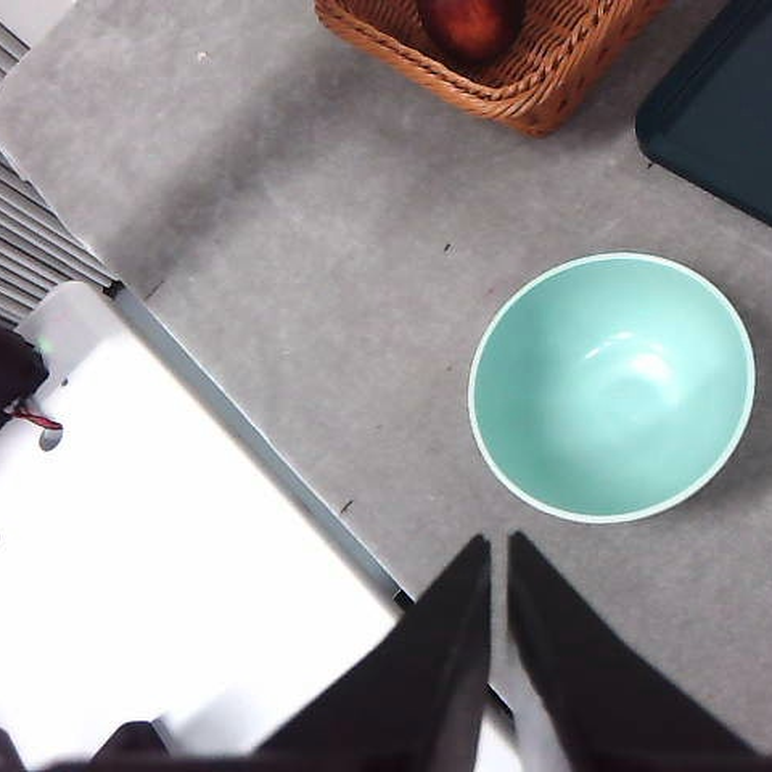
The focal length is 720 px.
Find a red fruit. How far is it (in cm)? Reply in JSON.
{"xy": [473, 31], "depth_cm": 41.7}
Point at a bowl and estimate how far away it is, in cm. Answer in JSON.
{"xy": [613, 377], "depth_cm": 35.9}
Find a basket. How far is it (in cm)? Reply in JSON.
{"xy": [534, 87], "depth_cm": 36.3}
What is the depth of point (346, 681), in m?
0.078
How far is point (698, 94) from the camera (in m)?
0.399
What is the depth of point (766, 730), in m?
0.288
